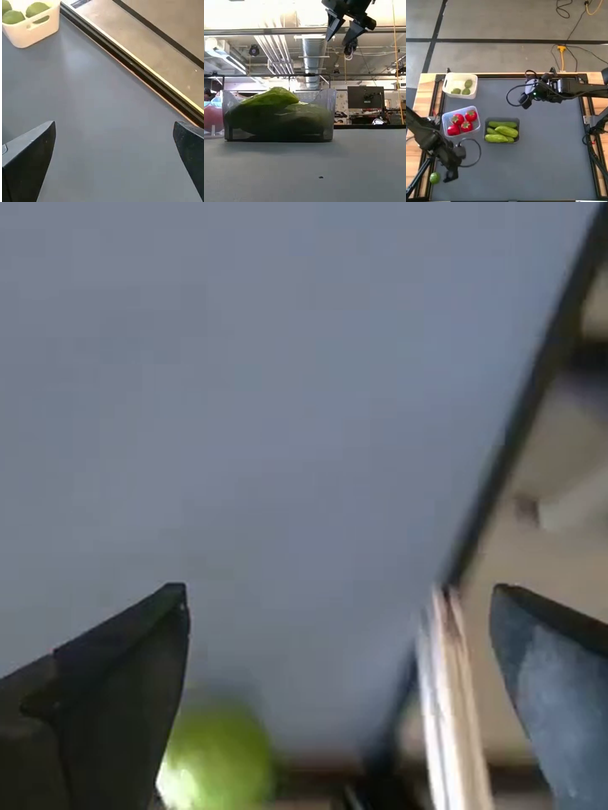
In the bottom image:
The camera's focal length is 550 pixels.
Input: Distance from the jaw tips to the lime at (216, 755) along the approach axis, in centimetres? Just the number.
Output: 9.5
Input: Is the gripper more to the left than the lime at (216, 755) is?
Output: No.
